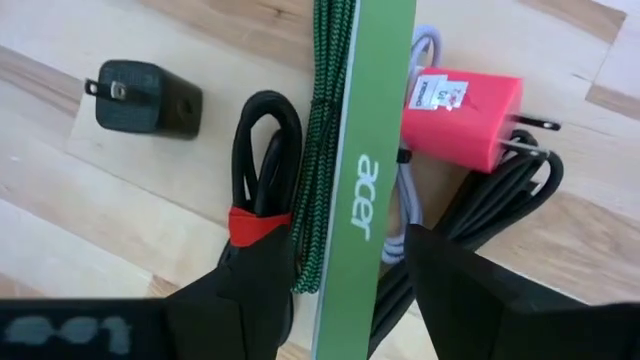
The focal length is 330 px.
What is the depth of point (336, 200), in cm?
8.9
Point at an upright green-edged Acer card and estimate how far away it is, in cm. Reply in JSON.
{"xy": [372, 159], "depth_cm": 8.7}
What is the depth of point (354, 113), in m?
0.087
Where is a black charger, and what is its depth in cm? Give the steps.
Pixel: (148, 97)
Opposite edges: (85, 91), (202, 105)
Apparent size = sqrt((202 - 85)^2 + (105 - 91)^2) = 118 px
Physical size: about 5.4 cm
Distance from the camera = focal length * physical size / apparent size = 330 * 5.4 / 118 = 15.1 cm
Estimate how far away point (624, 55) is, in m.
0.153
